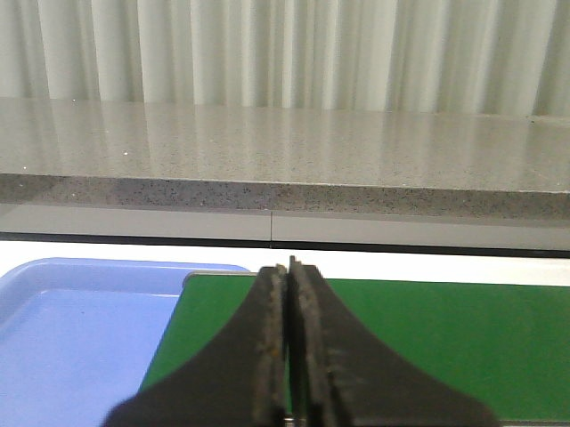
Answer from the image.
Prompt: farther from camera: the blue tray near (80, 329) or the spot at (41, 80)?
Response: The spot at (41, 80).

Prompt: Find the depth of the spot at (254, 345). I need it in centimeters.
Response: 7.5 cm.

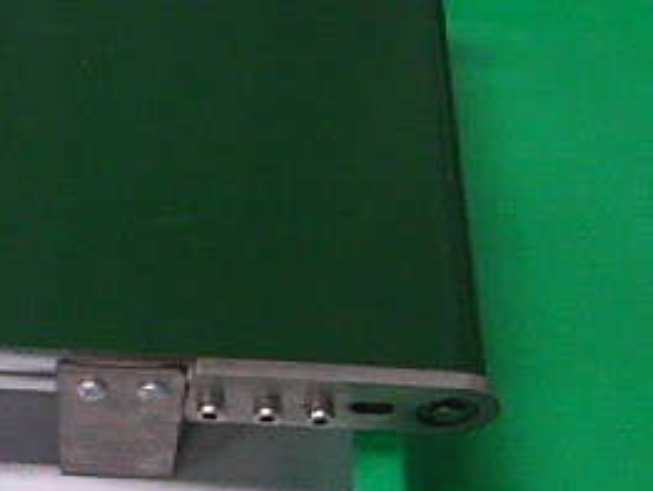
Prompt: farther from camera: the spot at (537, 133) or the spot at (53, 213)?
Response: The spot at (537, 133).

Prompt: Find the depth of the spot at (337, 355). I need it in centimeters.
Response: 31.0 cm.

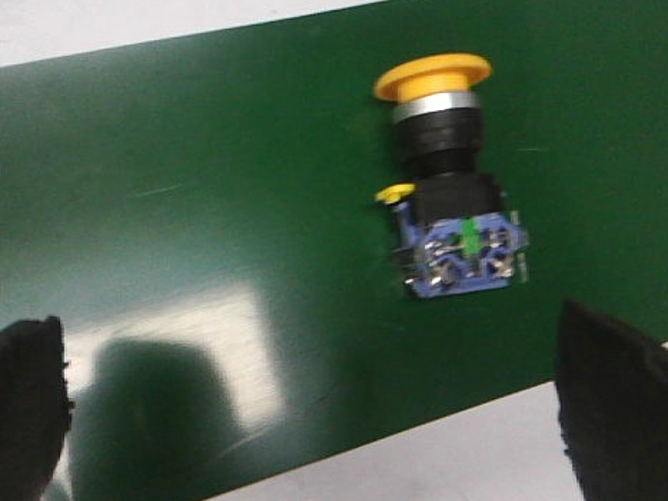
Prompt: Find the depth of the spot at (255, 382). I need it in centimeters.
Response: 23.2 cm.

